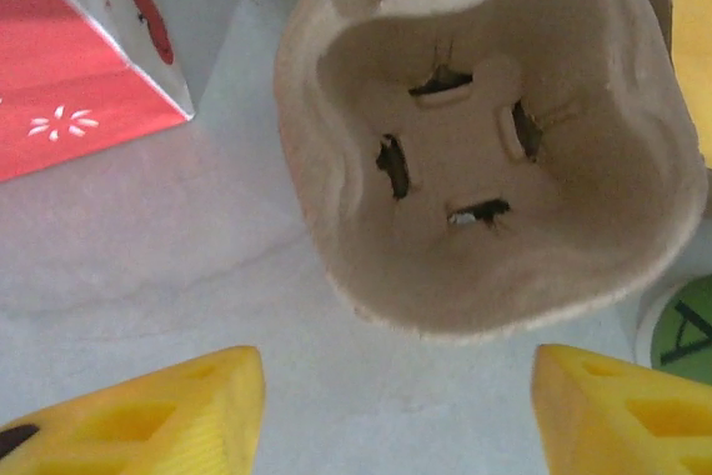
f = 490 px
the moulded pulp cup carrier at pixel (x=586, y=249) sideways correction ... Right 0.050 m.
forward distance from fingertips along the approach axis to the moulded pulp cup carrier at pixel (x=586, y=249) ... 0.040 m.
